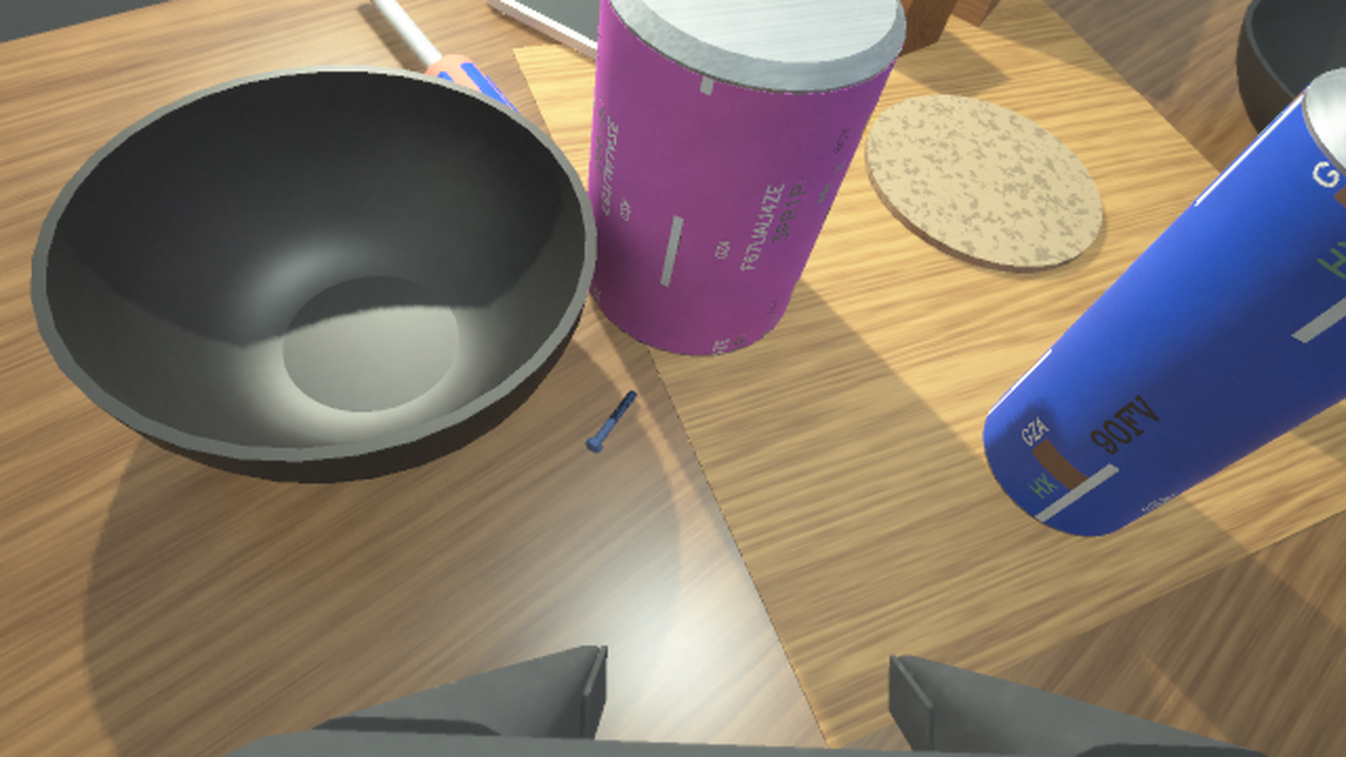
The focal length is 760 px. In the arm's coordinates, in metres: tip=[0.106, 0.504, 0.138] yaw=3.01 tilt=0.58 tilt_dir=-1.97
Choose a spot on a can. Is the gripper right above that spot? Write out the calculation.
Can: at (724, 156)
Going straight down, the gripper lands at: (698, 721)
Error right in the image ≈ -0.010 m (measured in the arm's xy plane; from this camera angle, the point appears right of the landing spot)
Error up in the image ≈ 0.109 m
Image right, in the arm's axes = (cos(yaw), sin(yaw)) = (cos(3.01), sin(3.01)) = (-0.991, 0.131)
Image up, in the arm's axes = (-sin(yaw), cos(yaw)) = (-0.131, -0.991)
Move = error right × image right + error up × image up = -0.010 × (-0.991, 0.131) + 0.109 × (-0.131, -0.991) = (-0.004, -0.109) m
Goal = tip + move = (0.106, 0.504) + (-0.004, -0.109) = (0.102, 0.395) m
Length of the move = √((-0.004)² + (-0.109)²) = 0.109 m
Lined up (within 0.02 m)? 0.109 ≥ 0.02, so no
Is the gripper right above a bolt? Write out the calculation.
Bolt: at (610, 423)
Going straight down, the gripper lands at: (698, 721)
Error right in the image ≈ -0.028 m
Error up in the image ≈ 0.081 m
Image right, in the arm's axes = (cos(yaw), sin(yaw)) = (cos(3.01), sin(3.01)) = (-0.991, 0.131)
Image up, in the arm's axes = (-sin(yaw), cos(yaw)) = (-0.131, -0.991)
Move = error right × image right + error up × image up = -0.028 × (-0.991, 0.131) + 0.081 × (-0.131, -0.991) = (0.017, -0.084) m
Goal = tip + move = (0.106, 0.504) + (0.017, -0.084) = (0.123, 0.420) m
Length of the move = √(0.017² + (-0.084)²) = 0.086 m
Lined up (within 0.02 m)? 0.086 ≥ 0.02, so no
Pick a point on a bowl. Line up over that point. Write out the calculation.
Bowl: at (316, 272)
Going straight down, the gripper lands at: (698, 721)
Error right in the image ≈ -0.126 m
Error up in the image ≈ 0.124 m
Image right, in the arm's axes = (cos(yaw), sin(yaw)) = (cos(3.01), sin(3.01)) = (-0.991, 0.131)
Image up, in the arm's axes = (-sin(yaw), cos(yaw)) = (-0.131, -0.991)
Move = error right × image right + error up × image up = -0.126 × (-0.991, 0.131) + 0.124 × (-0.131, -0.991) = (0.109, -0.139) m
Goal = tip + move = (0.106, 0.504) + (0.109, -0.139) = (0.215, 0.365) m
Length of the move = √(0.109² + (-0.139)²) = 0.177 m
Lined up before moving (within 0.02 m)? 0.177 ≥ 0.02, so no
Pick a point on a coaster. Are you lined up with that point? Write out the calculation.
Coaster: at (983, 183)
Going straight down, the gripper lands at: (698, 721)
Error right in the image ≈ 0.117 m
Error up in the image ≈ 0.212 m
Image right, in the arm's axes = (cos(yaw), sin(yaw)) = (cos(3.01), sin(3.01)) = (-0.991, 0.131)
Image up, in the arm's axes = (-sin(yaw), cos(yaw)) = (-0.131, -0.991)
Move = error right × image right + error up × image up = 0.117 × (-0.991, 0.131) + 0.212 × (-0.131, -0.991) = (-0.144, -0.195) m
Goal = tip + move = (0.106, 0.504) + (-0.144, -0.195) = (-0.038, 0.309) m
Length of the move = √((-0.144)² + (-0.195)²) = 0.242 m
Lined up (within 0.02 m)? 0.242 ≥ 0.02, so no
